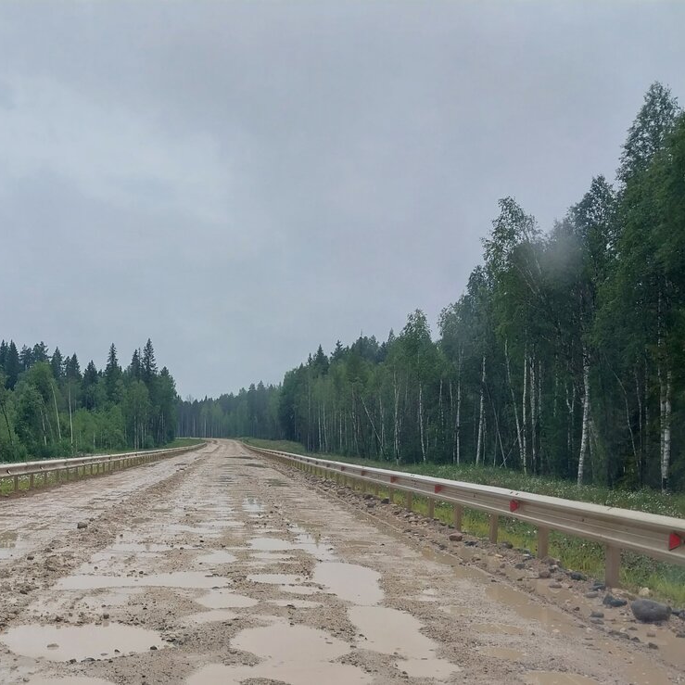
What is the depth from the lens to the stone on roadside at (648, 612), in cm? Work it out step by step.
Edges: (630, 609), (671, 612)
Physical span across the view ≈ 33.6 cm
Span in the image = sqrt((671 - 630)^2 + (612 - 609)^2) = 41 px
Focal length ≈ 750 px
Distance from the camera = focal length * physical span / span in the image = 750 * 33.6 / 41 = 614.6 cm
